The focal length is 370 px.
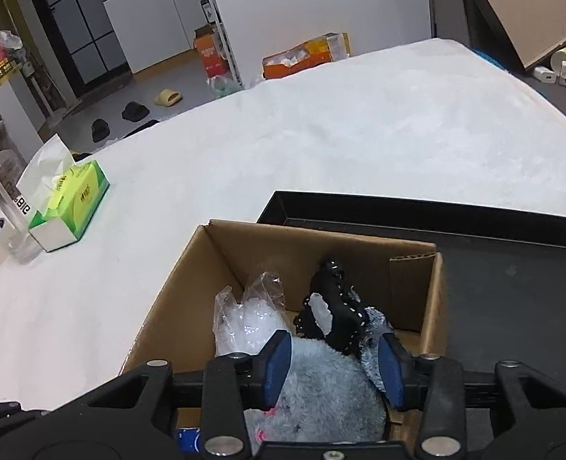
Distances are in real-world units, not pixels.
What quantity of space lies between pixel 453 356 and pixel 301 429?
13.1 cm

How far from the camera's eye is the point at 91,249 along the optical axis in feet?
1.536

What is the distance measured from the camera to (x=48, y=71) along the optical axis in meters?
2.562

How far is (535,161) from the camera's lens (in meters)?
0.341

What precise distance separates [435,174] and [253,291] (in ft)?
0.816

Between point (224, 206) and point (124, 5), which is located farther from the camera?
point (124, 5)

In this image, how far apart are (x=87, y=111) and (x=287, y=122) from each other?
8.466 ft

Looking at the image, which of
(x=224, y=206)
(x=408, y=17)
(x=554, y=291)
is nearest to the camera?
(x=554, y=291)

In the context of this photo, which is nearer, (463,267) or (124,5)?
(463,267)

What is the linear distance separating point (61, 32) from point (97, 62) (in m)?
0.475

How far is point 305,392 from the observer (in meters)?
0.174

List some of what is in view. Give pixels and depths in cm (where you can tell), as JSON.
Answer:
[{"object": "grey plush", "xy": [323, 394], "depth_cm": 17.1}, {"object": "black tray", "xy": [545, 281], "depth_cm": 24.2}, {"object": "clear bottle", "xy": [2, 216]}]

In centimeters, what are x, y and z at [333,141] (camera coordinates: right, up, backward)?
(6.3, 11.5, -46.6)

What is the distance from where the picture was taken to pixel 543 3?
505 mm

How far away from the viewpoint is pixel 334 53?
1.391 meters

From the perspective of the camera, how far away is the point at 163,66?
2.461m

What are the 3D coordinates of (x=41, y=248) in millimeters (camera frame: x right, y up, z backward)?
(-408, -24, -521)

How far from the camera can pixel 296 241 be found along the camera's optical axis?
0.720ft
